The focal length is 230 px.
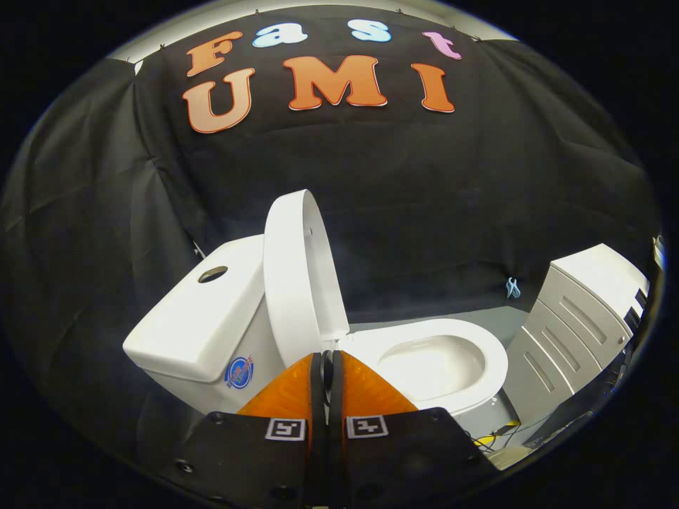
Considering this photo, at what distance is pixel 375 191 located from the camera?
94.0 cm

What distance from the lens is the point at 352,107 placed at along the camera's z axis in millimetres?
752

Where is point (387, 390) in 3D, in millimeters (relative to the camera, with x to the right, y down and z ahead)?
(24, 74, 92)

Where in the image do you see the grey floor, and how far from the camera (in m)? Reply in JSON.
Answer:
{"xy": [490, 322], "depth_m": 1.119}

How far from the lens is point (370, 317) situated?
4.364 feet

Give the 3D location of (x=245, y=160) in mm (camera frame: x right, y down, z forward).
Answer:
(-386, -458, 845)

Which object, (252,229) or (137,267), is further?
(252,229)

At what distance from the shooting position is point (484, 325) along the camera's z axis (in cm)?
110.9

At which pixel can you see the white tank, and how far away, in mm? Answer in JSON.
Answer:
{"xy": [200, 318], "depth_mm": 212}

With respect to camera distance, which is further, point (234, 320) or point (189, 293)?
point (189, 293)

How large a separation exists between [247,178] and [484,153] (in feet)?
3.63

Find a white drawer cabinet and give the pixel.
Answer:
[575, 318]

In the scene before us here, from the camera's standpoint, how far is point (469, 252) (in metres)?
1.11

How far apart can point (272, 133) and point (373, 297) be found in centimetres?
105.6

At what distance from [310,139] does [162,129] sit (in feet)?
2.41

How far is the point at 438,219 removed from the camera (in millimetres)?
1015

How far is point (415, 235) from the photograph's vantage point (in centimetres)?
105.6

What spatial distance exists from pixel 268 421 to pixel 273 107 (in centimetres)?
103.5

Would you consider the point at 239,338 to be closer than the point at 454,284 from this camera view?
Yes

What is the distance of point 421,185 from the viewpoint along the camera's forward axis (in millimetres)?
932
